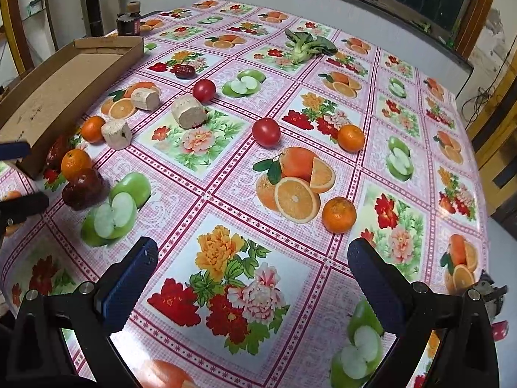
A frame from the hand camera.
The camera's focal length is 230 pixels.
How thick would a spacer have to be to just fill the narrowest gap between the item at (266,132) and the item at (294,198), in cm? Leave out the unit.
4
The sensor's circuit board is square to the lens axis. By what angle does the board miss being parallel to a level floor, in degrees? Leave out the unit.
30
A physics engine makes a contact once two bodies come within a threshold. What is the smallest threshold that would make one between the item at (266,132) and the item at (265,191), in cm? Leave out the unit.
3
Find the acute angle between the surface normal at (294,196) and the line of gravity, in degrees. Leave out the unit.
1
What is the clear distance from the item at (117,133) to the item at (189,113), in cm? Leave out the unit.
5
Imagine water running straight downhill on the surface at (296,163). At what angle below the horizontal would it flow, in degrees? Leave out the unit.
1
